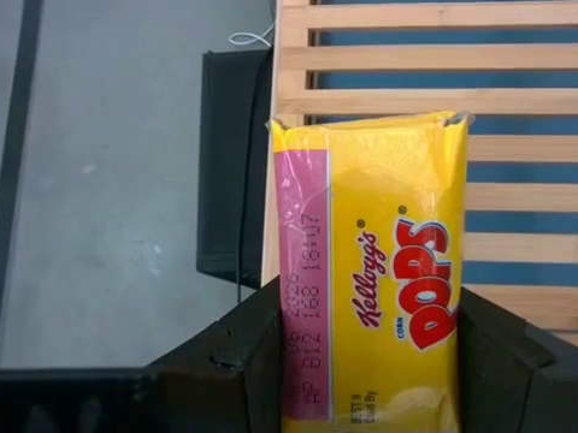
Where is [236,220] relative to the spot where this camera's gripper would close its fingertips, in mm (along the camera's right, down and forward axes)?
(-115, -12, 627)

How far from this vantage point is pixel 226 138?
76.3 centimetres

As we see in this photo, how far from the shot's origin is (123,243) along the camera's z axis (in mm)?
1342

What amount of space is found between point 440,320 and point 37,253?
1598 mm

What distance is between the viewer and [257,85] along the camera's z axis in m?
0.76

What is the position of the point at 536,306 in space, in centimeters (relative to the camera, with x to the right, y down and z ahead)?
(12.5, 4.6, 18.6)

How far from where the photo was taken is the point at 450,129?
7.5 cm

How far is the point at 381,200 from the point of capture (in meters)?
0.07

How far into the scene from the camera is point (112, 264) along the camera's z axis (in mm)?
1339

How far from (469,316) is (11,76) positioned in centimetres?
187.3

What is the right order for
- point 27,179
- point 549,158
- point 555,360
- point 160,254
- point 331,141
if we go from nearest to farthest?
point 555,360 → point 331,141 → point 549,158 → point 160,254 → point 27,179

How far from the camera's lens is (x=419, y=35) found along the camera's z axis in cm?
22.2

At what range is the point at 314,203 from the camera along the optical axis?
0.08m

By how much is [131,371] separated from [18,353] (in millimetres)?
1652

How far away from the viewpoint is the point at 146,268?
1312mm

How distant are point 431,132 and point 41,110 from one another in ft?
5.63

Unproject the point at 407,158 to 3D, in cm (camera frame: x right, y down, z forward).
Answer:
(2.3, -1.1, 7.5)

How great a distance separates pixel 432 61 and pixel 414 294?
18.3 cm

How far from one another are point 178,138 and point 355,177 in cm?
136.2

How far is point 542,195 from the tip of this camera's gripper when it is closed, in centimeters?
14.5

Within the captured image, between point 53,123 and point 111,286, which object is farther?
point 53,123

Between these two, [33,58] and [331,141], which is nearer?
[331,141]

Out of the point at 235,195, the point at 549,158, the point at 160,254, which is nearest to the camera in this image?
the point at 549,158

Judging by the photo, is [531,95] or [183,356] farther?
[531,95]

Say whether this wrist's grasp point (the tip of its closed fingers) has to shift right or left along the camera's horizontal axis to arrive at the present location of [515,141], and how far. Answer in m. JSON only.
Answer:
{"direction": "right", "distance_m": 0.102}

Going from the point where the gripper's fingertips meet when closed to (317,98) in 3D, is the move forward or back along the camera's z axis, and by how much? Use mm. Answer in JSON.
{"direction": "forward", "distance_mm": 115}

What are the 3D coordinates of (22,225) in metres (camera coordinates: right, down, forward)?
(-0.920, 0.032, 1.430)
